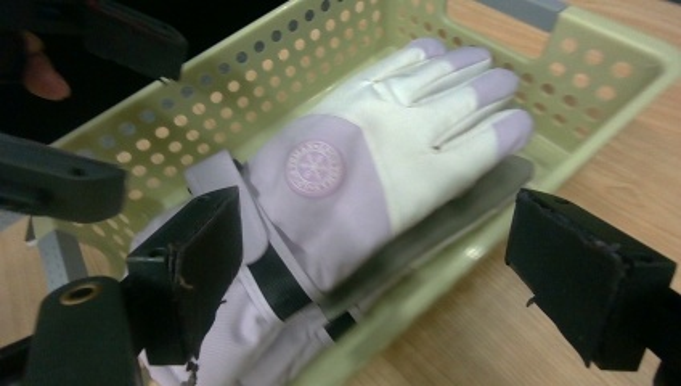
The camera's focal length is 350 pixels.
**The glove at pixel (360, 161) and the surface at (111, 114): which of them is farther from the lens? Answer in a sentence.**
As for the glove at pixel (360, 161) and the surface at (111, 114), the farther away is the surface at (111, 114).

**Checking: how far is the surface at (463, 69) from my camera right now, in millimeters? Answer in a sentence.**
The surface at (463, 69) lies at roughly 206 mm from the camera.

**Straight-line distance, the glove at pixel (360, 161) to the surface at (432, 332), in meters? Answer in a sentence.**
The real-world distance between the glove at pixel (360, 161) and the surface at (432, 332) is approximately 0.105 m.

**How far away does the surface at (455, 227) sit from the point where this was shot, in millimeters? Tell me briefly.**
The depth of the surface at (455, 227) is 201 mm.

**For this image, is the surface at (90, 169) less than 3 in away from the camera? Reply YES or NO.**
NO

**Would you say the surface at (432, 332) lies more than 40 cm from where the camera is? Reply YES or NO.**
NO

